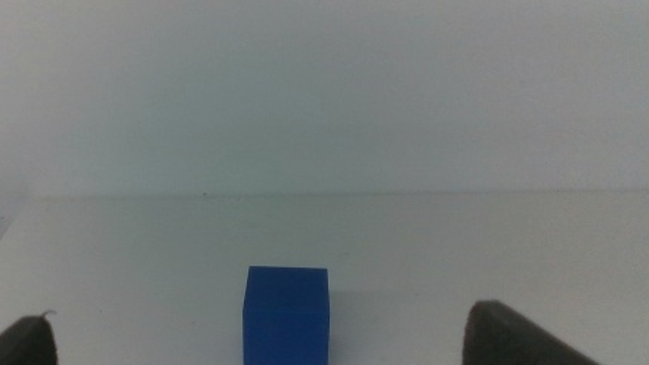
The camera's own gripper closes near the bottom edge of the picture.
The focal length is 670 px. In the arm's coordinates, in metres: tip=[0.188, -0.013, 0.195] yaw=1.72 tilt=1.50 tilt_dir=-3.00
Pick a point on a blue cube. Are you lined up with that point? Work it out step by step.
Blue cube: pixel (286, 325)
Going straight down, the gripper lands: below the picture
Offset right in the picture ≈ 0.029 m
Offset up in the picture ≈ 0.218 m
Picture right, in the arm's axes = (cos(yaw), sin(yaw)) = (cos(1.72), sin(1.72)) = (-0.149, 0.989)
Picture up, in the arm's axes = (-sin(yaw), cos(yaw)) = (-0.989, -0.149)
Move = offset right * picture right + offset up * picture up = 0.029 * (-0.149, 0.989) + 0.218 * (-0.989, -0.149) = (-0.220, -0.004) m
Target = tip + move = (0.188, -0.013) + (-0.220, -0.004) = (-0.032, -0.017) m
Length of the move = sqrt((-0.220)^2 + (-0.004)^2) = 0.220 m
Lined up (within 0.02 m)? 0.220 >= 0.02, so no
